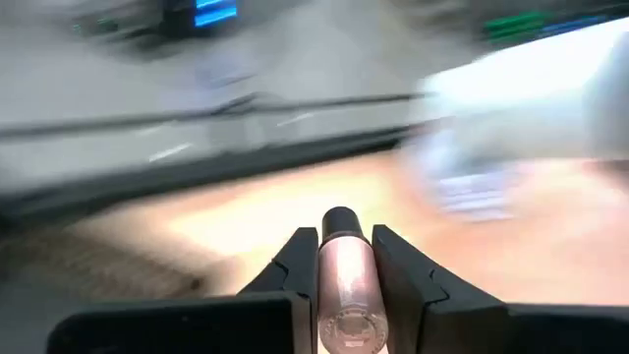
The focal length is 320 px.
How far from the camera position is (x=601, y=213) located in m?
0.442

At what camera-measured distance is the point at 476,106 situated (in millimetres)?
271

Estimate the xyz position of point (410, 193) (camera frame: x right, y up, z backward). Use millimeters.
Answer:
(100, -14, -342)

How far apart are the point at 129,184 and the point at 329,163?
186mm

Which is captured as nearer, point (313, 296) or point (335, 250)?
point (313, 296)

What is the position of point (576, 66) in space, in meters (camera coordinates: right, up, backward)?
(0.182, 0.080, -0.221)

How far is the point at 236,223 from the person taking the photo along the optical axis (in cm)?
25.2

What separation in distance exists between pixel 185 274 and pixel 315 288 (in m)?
0.177

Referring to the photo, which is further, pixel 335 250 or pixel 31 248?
pixel 31 248

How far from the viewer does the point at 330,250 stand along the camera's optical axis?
90mm

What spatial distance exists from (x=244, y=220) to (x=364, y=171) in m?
0.148

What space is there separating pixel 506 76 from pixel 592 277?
0.249 metres

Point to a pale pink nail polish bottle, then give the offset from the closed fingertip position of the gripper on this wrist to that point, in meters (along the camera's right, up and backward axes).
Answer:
(344, 280), offset (-0.003, -0.007, 0.028)

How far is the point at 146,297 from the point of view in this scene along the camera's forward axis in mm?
194

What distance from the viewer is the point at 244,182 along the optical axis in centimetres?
28.4

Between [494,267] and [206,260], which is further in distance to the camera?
[494,267]

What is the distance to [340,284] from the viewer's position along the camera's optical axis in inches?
3.19

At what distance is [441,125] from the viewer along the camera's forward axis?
0.300 m
